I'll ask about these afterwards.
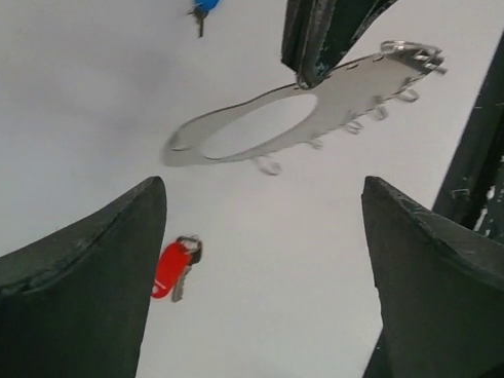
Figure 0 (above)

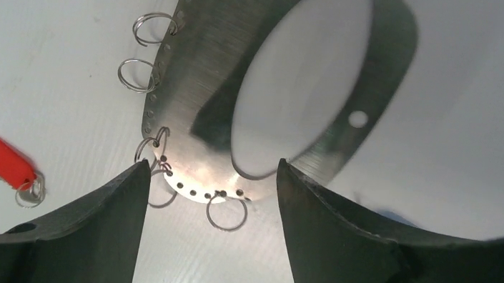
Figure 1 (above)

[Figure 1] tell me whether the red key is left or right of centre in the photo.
left
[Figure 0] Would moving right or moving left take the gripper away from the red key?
right
